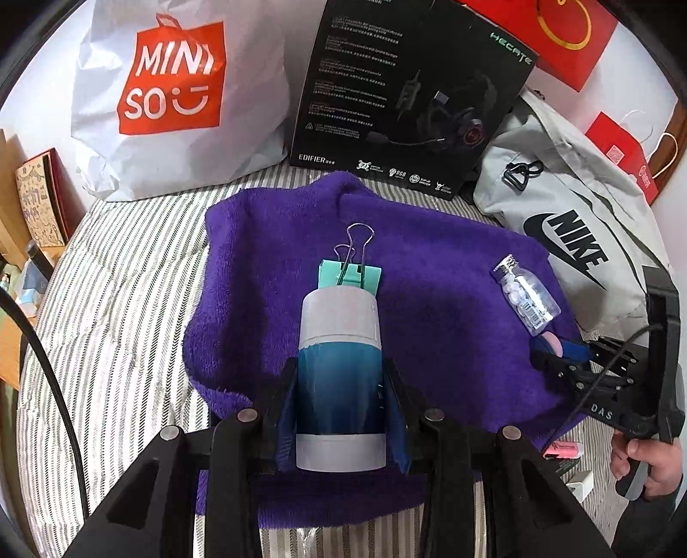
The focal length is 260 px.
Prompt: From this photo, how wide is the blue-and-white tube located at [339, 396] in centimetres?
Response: approx. 3 cm

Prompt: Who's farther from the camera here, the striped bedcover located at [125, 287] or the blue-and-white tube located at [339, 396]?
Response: the striped bedcover

